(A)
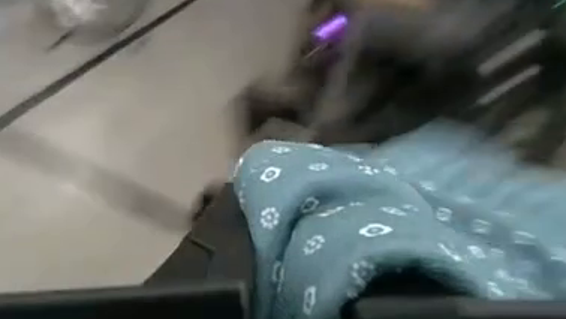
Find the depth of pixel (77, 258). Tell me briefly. Approximately 1.66 m.
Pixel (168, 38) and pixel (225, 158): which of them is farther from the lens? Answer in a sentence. That's pixel (168, 38).
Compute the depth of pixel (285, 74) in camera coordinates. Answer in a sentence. It's about 2.86 m away.
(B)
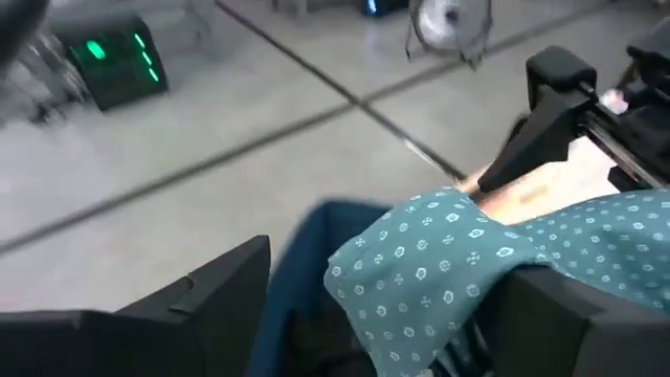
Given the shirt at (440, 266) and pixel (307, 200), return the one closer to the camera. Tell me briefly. The shirt at (440, 266), by the look of it.
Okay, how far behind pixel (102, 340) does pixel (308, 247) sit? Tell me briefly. 0.30 m more distance.
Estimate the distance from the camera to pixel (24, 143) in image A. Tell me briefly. Looks like 2.05 m.
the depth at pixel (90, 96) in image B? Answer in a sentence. The depth is 2.28 m.
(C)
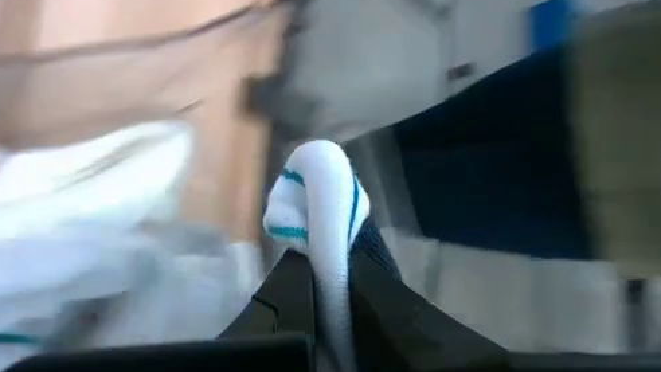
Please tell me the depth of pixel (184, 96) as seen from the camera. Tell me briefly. Roughly 0.24 m.
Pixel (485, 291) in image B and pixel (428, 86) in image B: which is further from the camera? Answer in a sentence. I'd go with pixel (428, 86) in image B.
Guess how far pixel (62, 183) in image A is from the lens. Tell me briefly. 1.91 m, roughly.
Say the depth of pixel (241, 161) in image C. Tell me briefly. Roughly 0.27 m.
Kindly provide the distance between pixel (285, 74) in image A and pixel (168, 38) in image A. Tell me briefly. ~0.79 m
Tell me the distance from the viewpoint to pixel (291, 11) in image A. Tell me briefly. 3.62 m or so.
